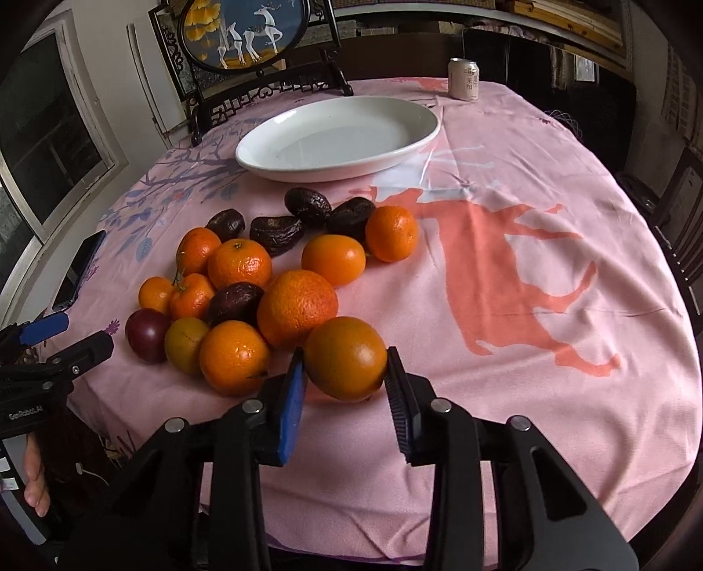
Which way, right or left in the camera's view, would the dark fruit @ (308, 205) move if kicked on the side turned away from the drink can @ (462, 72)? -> Right.
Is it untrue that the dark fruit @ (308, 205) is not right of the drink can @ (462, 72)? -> No.
